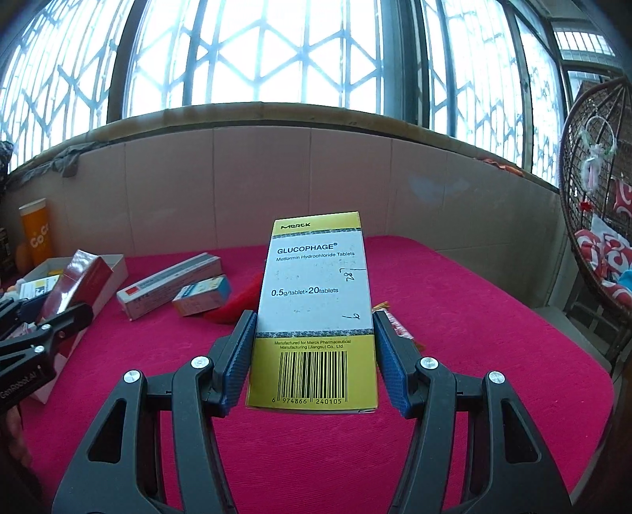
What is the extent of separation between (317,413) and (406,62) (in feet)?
2.89

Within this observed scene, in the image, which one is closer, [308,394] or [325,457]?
[308,394]

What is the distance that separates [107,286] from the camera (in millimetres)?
270

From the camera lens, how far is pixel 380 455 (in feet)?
0.41

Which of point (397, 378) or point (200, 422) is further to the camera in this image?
point (397, 378)

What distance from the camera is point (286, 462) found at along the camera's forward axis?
0.400 ft

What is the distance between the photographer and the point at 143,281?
0.28 m

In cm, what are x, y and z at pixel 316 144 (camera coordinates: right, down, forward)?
(0.7, -23.4, 46.0)

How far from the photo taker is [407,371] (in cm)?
7.1

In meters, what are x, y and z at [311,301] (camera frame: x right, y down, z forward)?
(-0.001, 0.020, 0.114)

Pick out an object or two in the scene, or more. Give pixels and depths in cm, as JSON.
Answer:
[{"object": "magenta tablecloth", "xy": [474, 336], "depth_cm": 23.3}, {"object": "yellow-and-white Glucophage box", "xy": [316, 301], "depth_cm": 11.4}]

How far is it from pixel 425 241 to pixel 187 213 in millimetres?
597

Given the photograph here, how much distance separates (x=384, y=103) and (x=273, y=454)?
2.908 ft

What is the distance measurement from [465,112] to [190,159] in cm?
104.5

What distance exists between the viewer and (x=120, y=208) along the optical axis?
0.38 metres

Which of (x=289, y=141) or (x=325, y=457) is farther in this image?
(x=289, y=141)

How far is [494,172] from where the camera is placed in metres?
0.63

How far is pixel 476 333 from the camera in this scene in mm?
238
